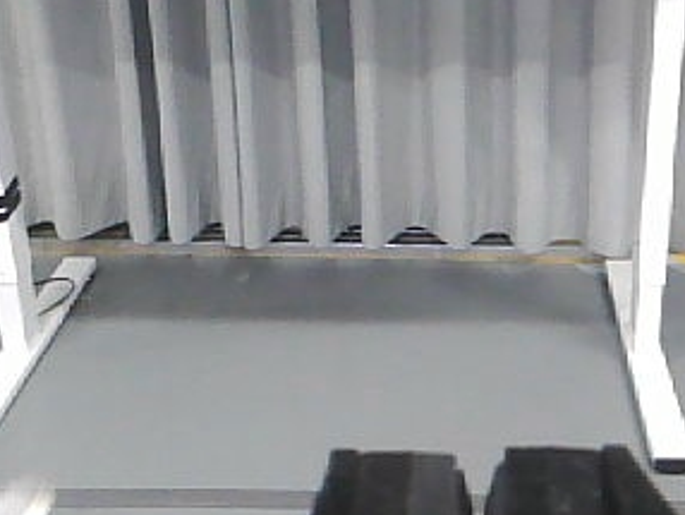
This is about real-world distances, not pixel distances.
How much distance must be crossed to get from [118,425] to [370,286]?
23.50 inches

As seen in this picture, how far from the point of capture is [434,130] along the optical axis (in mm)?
2304

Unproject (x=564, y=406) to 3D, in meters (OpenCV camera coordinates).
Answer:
(0.354, 0.239, 1.881)

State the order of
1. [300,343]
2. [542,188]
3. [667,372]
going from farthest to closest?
[542,188], [300,343], [667,372]

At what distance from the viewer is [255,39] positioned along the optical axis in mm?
2255

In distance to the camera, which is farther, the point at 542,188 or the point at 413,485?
the point at 542,188

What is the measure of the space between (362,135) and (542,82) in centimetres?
36.1

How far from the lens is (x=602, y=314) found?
215.6 cm

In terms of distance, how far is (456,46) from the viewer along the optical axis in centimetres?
221.0

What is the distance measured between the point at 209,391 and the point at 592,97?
2.981ft

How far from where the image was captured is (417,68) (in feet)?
7.446

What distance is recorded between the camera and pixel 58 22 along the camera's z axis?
2302 millimetres

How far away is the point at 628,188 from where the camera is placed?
2.300 m

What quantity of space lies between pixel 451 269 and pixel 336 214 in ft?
0.866

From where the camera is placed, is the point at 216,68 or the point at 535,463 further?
the point at 216,68

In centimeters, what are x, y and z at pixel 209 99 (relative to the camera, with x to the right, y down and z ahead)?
(-25.4, -30.6, 233.1)

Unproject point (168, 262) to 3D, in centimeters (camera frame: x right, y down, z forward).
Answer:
(-34.1, 0.9, 241.5)

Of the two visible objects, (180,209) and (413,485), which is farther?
(180,209)

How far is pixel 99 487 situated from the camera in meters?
1.737

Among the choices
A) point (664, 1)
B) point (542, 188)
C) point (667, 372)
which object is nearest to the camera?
point (664, 1)

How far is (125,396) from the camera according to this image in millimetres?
1964

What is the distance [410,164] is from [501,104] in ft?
0.730

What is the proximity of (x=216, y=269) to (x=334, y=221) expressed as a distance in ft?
0.823
